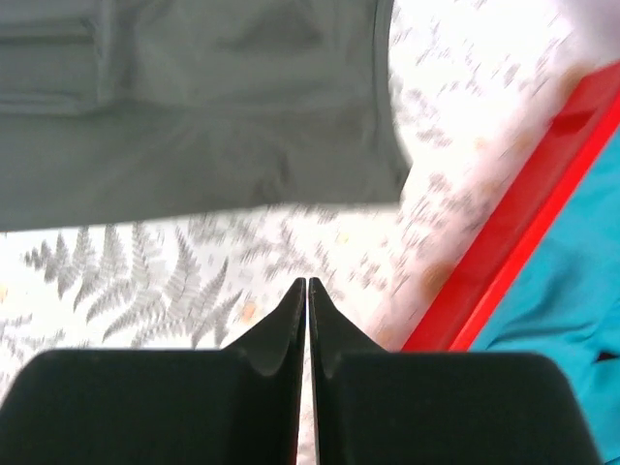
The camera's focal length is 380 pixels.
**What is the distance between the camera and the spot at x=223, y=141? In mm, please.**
278 millimetres

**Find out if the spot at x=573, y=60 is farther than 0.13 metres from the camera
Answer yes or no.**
yes

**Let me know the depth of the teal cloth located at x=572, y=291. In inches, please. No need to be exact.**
12 inches

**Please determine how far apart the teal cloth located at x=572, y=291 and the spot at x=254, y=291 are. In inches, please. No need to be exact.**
10 inches

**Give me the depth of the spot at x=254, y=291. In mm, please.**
299 millimetres

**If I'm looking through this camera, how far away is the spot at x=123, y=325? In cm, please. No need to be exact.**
29 centimetres

